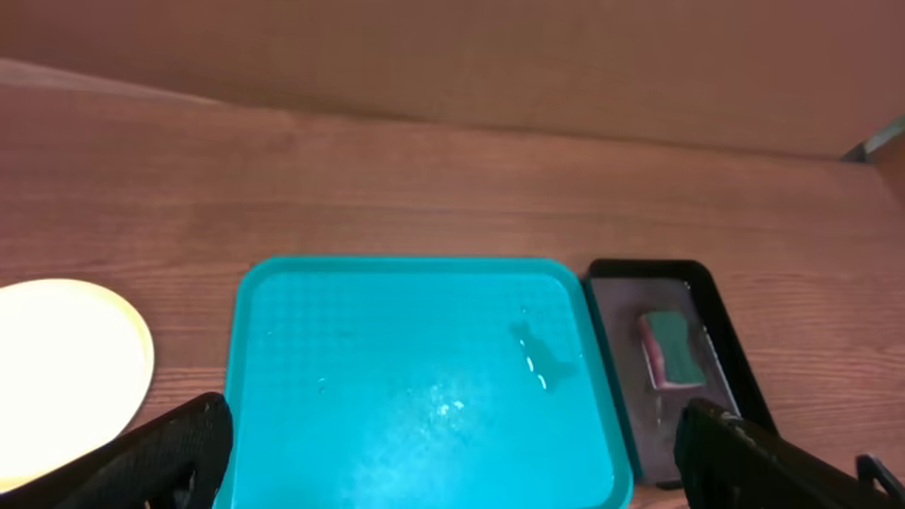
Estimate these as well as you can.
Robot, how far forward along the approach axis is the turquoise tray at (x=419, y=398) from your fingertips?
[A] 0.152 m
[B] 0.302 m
B
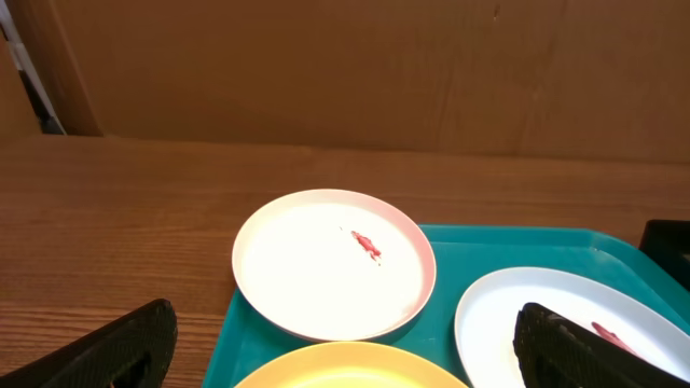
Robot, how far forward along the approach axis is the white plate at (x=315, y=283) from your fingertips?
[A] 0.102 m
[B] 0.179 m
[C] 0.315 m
B
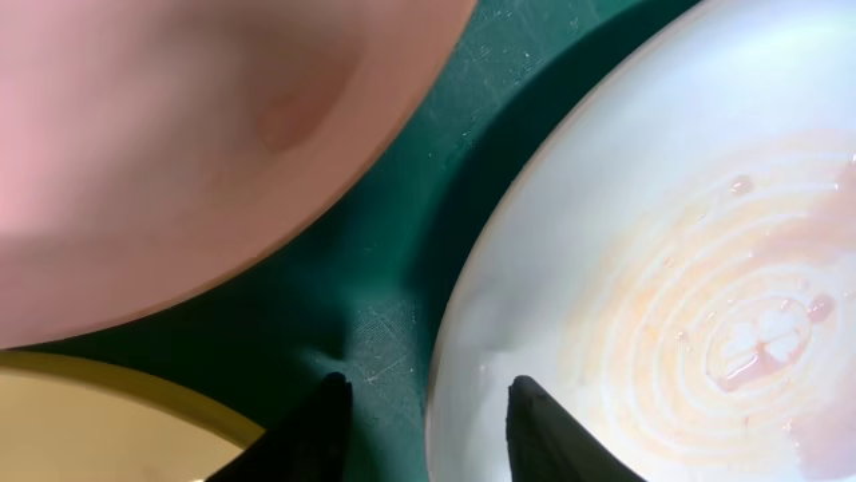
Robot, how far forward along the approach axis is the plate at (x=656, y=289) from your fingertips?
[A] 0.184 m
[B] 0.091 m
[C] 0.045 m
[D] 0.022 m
D
